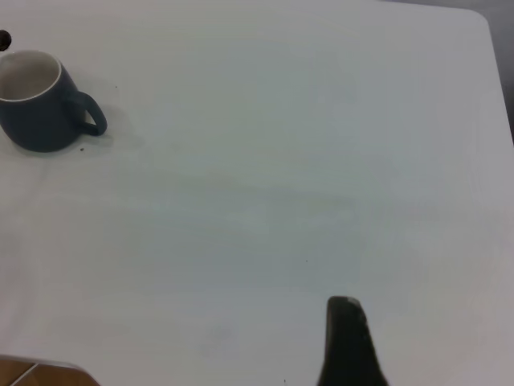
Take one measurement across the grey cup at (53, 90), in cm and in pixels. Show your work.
Real size ≈ 10.3 cm
Edge pixels: (53, 57), (53, 151)
Apparent size = 151 - 57 = 94 px
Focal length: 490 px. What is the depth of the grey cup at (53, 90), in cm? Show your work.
Distance = focal length * real size / apparent size = 490 * 10.3 / 94 = 53.7 cm
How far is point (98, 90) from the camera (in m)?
0.605
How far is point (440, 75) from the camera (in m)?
0.622
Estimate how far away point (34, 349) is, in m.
0.447
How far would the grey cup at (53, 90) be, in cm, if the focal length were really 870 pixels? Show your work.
Distance = focal length * real size / apparent size = 870 * 10.3 / 94 = 95.3 cm
